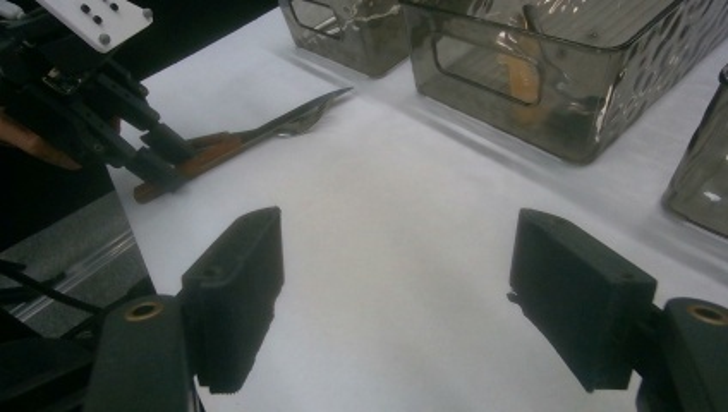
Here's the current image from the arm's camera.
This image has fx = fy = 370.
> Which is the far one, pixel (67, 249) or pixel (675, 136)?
Pixel (67, 249)
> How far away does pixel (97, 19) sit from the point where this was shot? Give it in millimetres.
224 mm
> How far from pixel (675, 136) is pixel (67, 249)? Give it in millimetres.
1639 mm
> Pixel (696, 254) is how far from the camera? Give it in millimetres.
175 mm
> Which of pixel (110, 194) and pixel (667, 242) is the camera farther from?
Pixel (110, 194)
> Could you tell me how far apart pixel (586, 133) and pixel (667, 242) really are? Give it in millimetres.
68 mm
